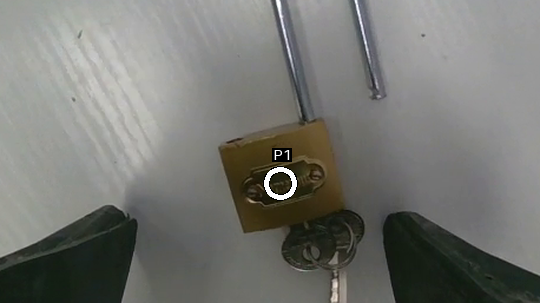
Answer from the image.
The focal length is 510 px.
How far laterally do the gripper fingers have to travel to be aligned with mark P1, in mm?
6 mm right.
